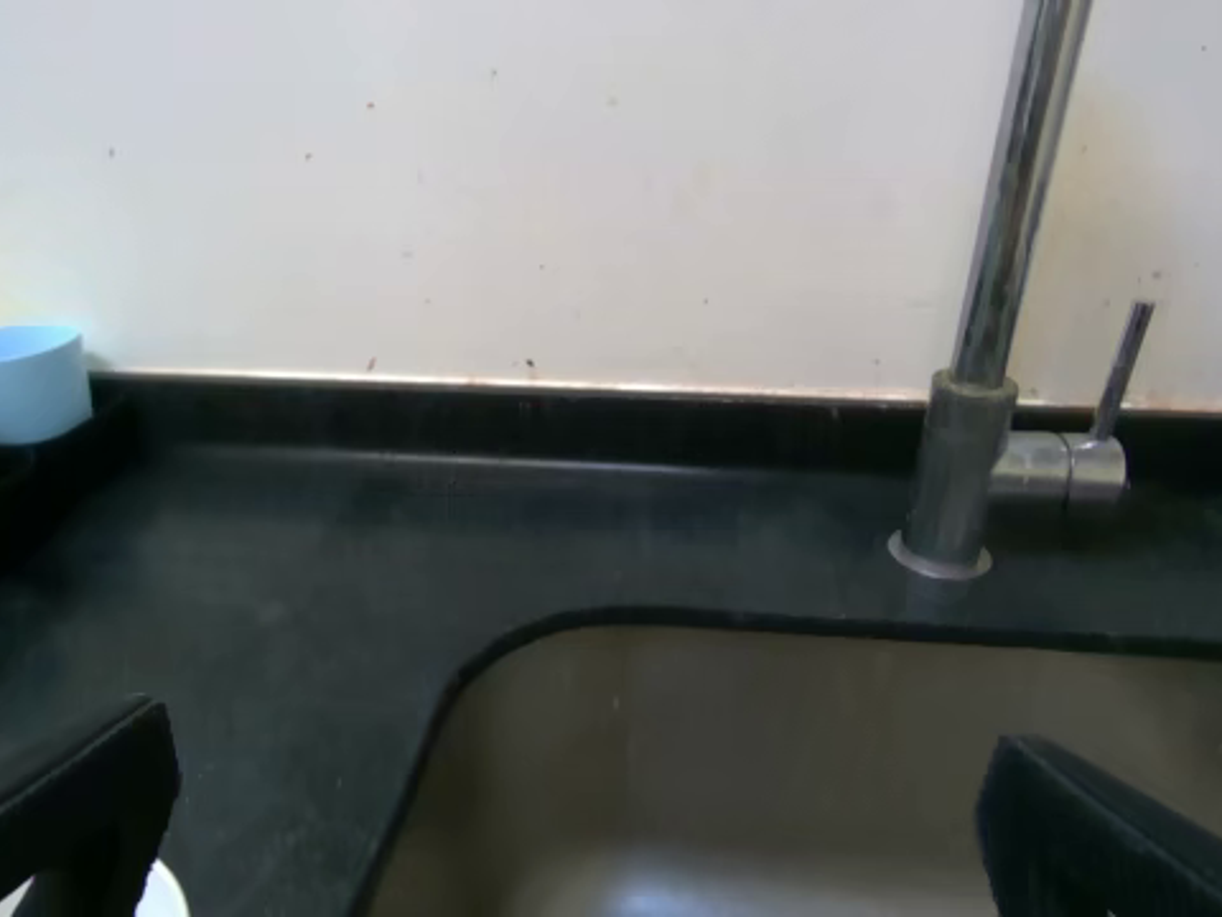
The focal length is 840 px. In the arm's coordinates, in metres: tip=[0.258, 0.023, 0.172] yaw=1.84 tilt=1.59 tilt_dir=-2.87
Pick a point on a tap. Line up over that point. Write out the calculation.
Tap: at (989, 334)
Going straight down, the gripper lands: below the image
Error right in the image ~ 0.170 m
Error up in the image ~ 0.277 m
Image right, in the arm's axes = (cos(yaw), sin(yaw)) = (cos(1.84), sin(1.84)) = (-0.266, 0.964)
Image up, in the arm's axes = (-sin(yaw), cos(yaw)) = (-0.964, -0.266)
Move = error right * image right + error up * image up = 0.170 * (-0.266, 0.964) + 0.277 * (-0.964, -0.266) = (-0.312, 0.090) m
New position = tip + move = (0.258, 0.023) + (-0.312, 0.090) = (-0.054, 0.113) m
Length of the move = sqrt((-0.312)**2 + 0.090**2) = 0.325 m
Lined up before the move (within 0.02 m)? 0.325 >= 0.02, so no
